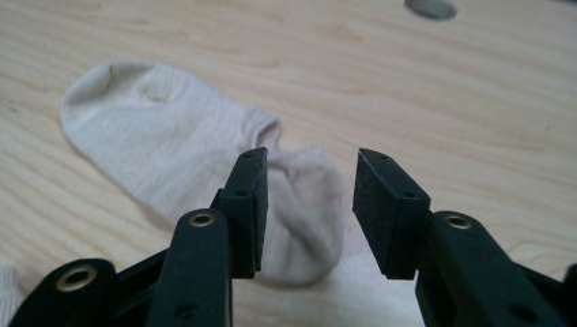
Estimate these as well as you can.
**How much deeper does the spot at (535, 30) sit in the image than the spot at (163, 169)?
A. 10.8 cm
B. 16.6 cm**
A

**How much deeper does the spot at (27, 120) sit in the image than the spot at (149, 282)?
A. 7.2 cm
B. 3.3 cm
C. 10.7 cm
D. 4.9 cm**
C

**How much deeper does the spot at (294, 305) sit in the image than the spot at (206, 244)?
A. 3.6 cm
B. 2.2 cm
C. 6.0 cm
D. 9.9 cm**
C

